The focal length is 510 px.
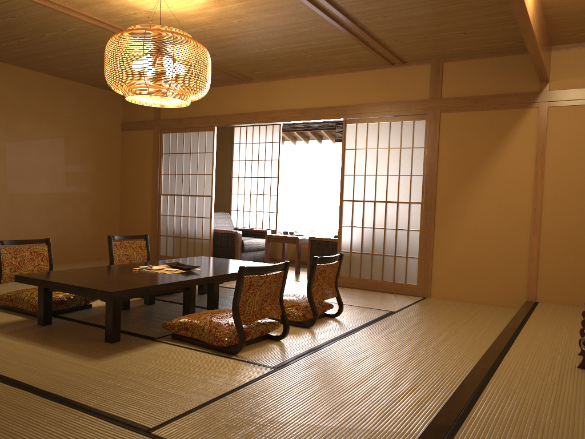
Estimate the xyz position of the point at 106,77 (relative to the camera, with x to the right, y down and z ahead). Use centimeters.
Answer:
(-143, -117, 388)

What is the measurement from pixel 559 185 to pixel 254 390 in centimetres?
369

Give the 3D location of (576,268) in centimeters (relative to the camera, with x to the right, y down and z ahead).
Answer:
(261, 36, 467)

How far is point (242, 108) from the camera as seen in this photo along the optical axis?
6.55 meters

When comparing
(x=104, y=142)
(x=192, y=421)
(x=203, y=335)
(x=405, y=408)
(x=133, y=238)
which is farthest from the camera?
(x=104, y=142)

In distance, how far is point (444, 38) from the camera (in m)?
4.63

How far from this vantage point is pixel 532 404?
2215mm

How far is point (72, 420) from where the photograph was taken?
2.08 metres

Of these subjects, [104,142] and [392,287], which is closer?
[392,287]

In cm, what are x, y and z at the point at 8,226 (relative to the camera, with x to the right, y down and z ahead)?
(-353, -4, 630)

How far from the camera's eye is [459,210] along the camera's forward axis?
17.0 feet

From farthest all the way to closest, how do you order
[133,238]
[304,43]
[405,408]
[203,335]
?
[133,238] → [304,43] → [203,335] → [405,408]

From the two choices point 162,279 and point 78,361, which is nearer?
point 78,361

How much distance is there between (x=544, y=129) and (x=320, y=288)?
8.91 ft

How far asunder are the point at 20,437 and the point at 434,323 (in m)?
3.12

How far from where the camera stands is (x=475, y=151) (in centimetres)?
510

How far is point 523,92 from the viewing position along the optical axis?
4.85 meters

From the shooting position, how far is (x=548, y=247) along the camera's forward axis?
15.7 ft

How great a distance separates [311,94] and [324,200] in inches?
343

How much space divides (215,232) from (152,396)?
4974mm

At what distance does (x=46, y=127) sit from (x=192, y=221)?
379 centimetres

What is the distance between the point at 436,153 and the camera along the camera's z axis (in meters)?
5.29

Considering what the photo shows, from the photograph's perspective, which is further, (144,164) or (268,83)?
(144,164)
